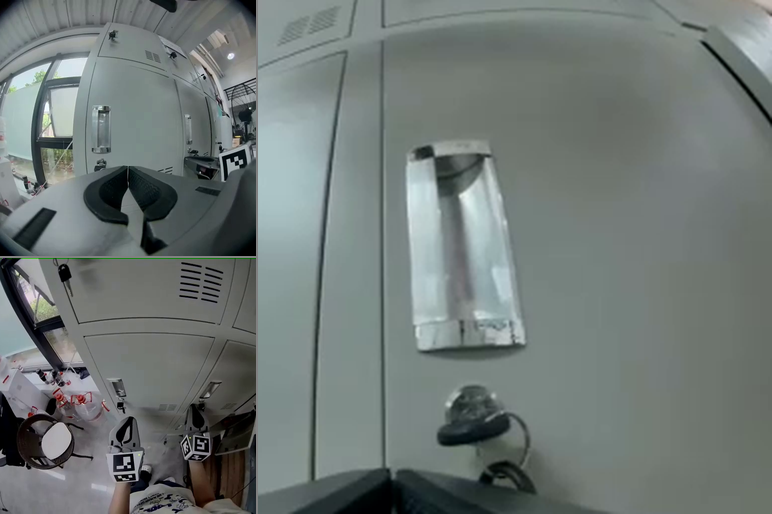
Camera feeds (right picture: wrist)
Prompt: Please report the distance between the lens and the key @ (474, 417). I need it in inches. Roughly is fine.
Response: approximately 4 in

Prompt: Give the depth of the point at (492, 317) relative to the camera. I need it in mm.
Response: approximately 118 mm

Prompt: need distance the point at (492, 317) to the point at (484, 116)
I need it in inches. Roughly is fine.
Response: approximately 5 in

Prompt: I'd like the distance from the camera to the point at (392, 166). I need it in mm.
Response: approximately 149 mm

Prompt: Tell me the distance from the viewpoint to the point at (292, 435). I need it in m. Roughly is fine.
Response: approximately 0.08 m

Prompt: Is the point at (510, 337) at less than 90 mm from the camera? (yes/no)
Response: no

